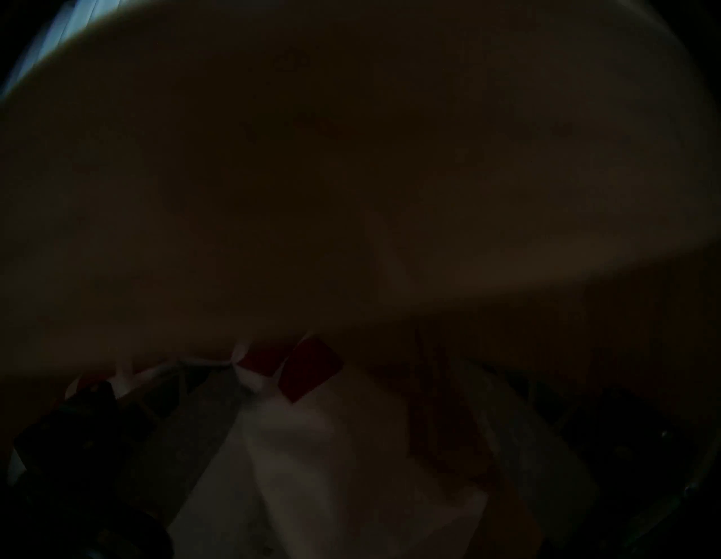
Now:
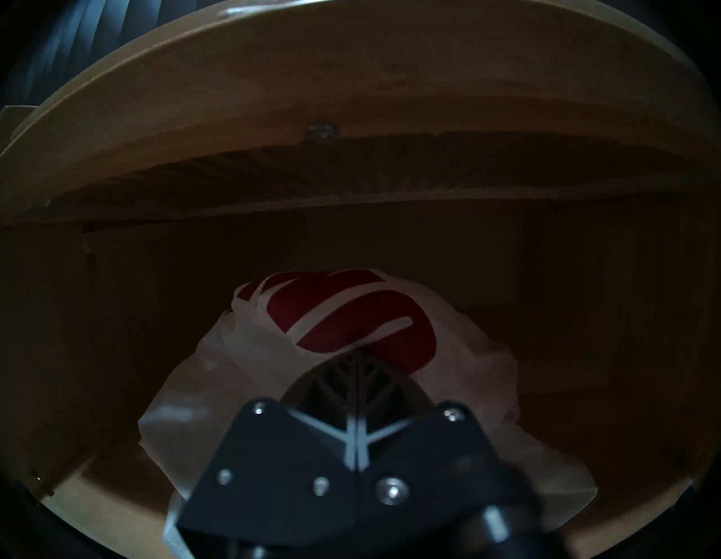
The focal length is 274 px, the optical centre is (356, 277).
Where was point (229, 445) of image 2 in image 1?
on the gripper
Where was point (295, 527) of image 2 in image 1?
on the gripper
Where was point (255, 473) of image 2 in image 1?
on the gripper
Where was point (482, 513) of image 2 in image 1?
on the gripper
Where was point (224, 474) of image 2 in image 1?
on the gripper
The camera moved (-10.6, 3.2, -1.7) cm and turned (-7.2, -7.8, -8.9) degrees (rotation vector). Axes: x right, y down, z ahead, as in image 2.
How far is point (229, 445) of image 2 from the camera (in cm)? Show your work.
Match in image 1: it moves with the camera, so can't triangulate
Depth by eye ≈ 6.3 cm
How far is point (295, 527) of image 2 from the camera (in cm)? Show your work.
Match in image 1: it moves with the camera, so can't triangulate
Depth by eye ≈ 4.5 cm
